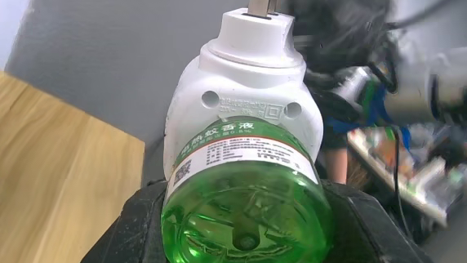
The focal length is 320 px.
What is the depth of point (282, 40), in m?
0.098
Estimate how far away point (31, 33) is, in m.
0.659
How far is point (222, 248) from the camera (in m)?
0.080
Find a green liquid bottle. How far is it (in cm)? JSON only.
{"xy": [246, 225], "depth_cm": 7.7}
